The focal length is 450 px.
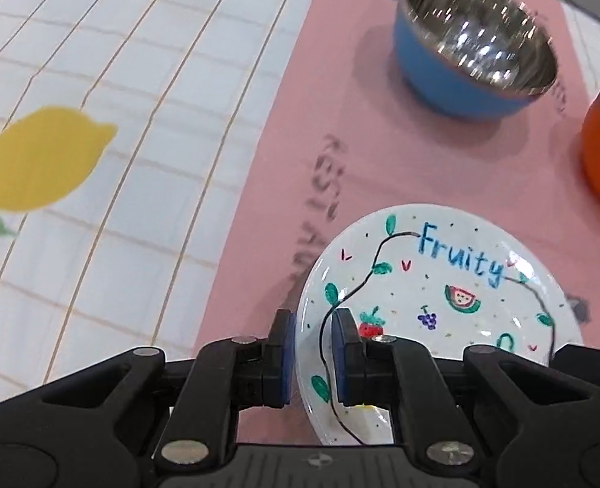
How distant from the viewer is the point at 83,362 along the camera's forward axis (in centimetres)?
21.6

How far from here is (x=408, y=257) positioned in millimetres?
202

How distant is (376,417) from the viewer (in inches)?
6.57

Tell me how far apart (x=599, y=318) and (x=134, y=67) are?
39.5cm

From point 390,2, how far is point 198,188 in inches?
10.39

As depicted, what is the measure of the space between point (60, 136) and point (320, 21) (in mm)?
225

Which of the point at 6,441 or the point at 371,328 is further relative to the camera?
the point at 371,328

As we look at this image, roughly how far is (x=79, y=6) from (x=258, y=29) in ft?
0.506

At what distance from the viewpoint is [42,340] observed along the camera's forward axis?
0.215 metres

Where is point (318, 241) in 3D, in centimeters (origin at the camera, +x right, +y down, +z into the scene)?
(1.1, -0.1, 26.9)

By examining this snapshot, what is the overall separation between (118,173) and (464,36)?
0.275 metres

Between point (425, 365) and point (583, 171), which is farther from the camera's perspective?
point (583, 171)

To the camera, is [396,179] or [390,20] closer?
[396,179]

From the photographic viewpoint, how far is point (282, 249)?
263mm

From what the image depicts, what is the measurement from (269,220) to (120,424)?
0.205m

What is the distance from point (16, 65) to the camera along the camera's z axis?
0.272m

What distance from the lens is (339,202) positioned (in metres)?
0.282

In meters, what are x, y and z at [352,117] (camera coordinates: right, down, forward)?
(0.037, -0.089, 0.310)

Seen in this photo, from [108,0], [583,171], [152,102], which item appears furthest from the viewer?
[583,171]

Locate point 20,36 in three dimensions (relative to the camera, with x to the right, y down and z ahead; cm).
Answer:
(-22.6, -15.9, 28.2)

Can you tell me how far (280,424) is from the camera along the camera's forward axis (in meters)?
0.222

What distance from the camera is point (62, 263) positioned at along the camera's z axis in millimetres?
233

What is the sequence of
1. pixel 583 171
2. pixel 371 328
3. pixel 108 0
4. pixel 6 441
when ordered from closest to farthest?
pixel 6 441 → pixel 371 328 → pixel 108 0 → pixel 583 171
